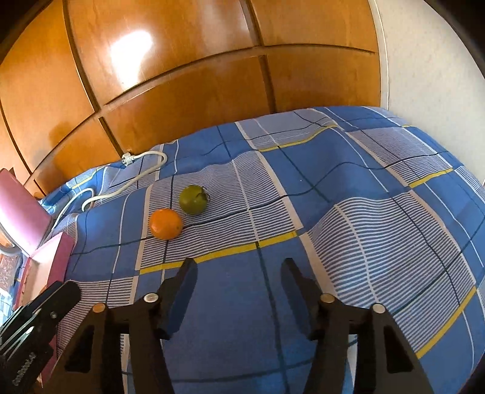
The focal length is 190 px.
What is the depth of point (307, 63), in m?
0.313
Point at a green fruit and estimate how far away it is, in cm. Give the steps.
Location: (194, 198)
Opposite edges: (183, 189), (204, 210)
Span in pixels = √((204 − 183)² + (210 − 189)²) = 30 px
True span ≈ 3.4 cm
Depth = focal length × true span ÷ span in pixels = 190 × 3.4 ÷ 30 = 21.5 cm
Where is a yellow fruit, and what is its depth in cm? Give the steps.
Location: (165, 223)
Opposite edges: (162, 208), (169, 239)
Span in pixels = √((169 − 162)² + (239 − 208)²) = 32 px
True span ≈ 3.3 cm
Depth = focal length × true span ÷ span in pixels = 190 × 3.3 ÷ 32 = 19.6 cm
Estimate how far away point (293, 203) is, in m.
0.184
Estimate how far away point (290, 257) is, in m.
0.144
